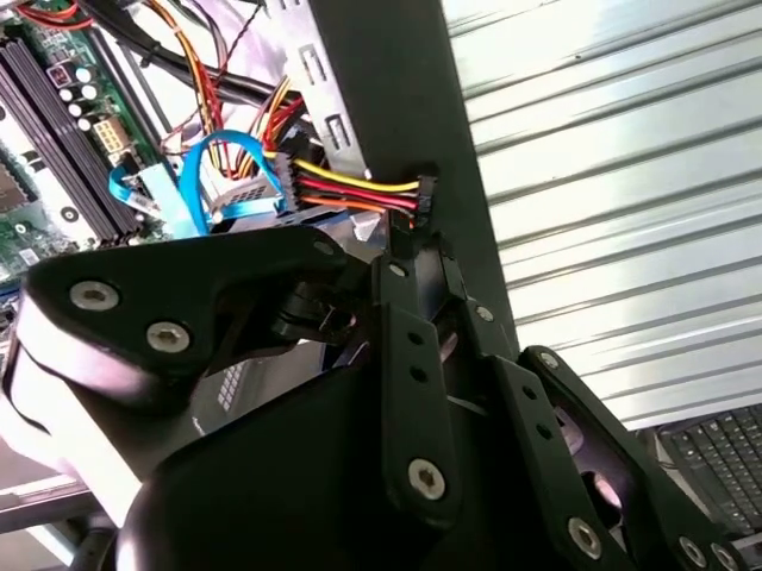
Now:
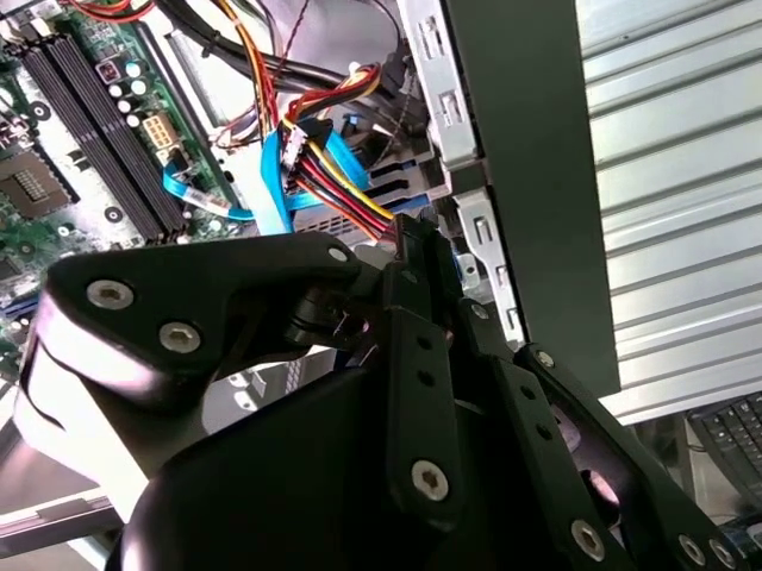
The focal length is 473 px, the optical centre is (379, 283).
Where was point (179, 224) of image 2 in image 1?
[133, 226]
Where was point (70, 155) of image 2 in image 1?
[25, 155]
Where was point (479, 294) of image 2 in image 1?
hidden
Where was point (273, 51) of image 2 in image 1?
[217, 61]
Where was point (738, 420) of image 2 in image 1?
[708, 439]
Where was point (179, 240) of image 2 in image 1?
[131, 242]
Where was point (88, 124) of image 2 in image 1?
[42, 126]
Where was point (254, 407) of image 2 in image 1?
hidden
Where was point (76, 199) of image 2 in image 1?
[33, 198]
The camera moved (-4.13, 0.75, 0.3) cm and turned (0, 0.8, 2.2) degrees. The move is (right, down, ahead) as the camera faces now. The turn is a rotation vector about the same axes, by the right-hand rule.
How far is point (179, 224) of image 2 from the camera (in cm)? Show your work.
In image 1: (133, 226)
Lens distortion: small
Without the rotation = (133, 226) rotated by (0, -0.8, -2.2) degrees = (123, 235)
Shift in x = 123 - 179 = -56 px
Pixels from centre = 123 - 379 = -256 px
Depth = (focal length * move right - pixels from centre * move ahead) / shift = (473 * (-4.13) - (-256) * 0.3) / (-56) = (-1953.49 - (-76.8)) / (-56) = -1876.69 / (-56) = 33.5 cm
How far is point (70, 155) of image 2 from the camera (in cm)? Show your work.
In image 1: (25, 155)
Lens distortion: small
Without the rotation = (25, 155) rotated by (0, -0.8, -2.2) degrees = (10, 168)
Shift in x = 10 - 70 = -60 px
Pixels from centre = 10 - 379 = -369 px
Depth = (focal length * move right - pixels from centre * move ahead) / shift = (473 * (-4.13) - (-369) * 0.3) / (-60) = (-1953.49 - (-110.7)) / (-60) = -1842.79 / (-60) = 30.7 cm
